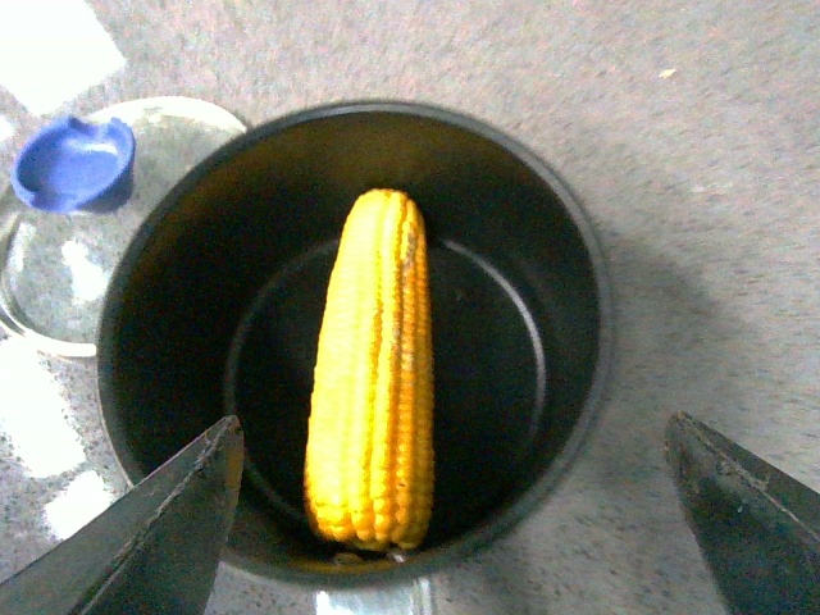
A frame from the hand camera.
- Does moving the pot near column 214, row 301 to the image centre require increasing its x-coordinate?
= yes
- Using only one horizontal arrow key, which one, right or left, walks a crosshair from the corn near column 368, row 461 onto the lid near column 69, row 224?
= left
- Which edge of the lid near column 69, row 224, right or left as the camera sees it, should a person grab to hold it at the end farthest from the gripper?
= left
